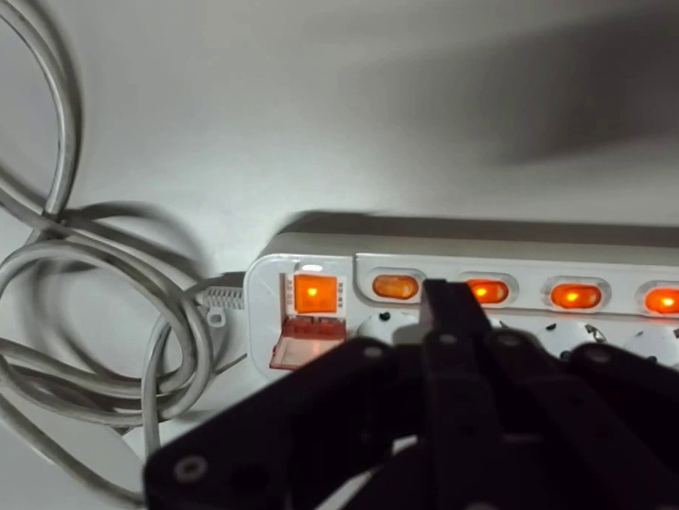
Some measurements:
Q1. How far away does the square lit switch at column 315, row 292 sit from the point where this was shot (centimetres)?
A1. Approximately 26.9 centimeters

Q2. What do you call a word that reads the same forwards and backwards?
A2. A palindrome

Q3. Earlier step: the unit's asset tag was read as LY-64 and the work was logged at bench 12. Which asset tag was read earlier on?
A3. LY-64

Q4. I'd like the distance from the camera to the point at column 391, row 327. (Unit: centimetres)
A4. Approximately 27.0 centimeters

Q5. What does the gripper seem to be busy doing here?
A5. Operating switches on a power strip

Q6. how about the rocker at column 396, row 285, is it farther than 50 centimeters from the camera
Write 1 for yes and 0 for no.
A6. 0

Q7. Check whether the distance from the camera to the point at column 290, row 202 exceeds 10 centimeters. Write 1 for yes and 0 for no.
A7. 1

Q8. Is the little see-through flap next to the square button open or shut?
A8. Open

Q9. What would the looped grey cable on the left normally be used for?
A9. It carries electricity to the device it is attached to.

